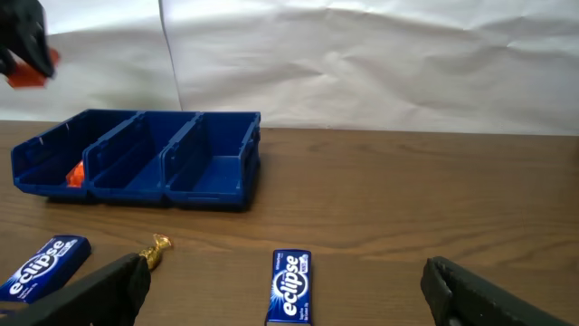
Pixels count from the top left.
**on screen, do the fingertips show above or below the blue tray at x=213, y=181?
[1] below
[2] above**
1

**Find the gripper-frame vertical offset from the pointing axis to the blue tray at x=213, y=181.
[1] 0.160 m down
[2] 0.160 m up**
1

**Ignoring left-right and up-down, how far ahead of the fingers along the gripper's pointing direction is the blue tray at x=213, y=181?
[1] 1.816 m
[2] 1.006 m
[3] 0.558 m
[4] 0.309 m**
4

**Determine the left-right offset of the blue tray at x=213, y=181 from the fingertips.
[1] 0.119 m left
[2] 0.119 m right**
1

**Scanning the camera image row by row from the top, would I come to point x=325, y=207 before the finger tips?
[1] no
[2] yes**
2

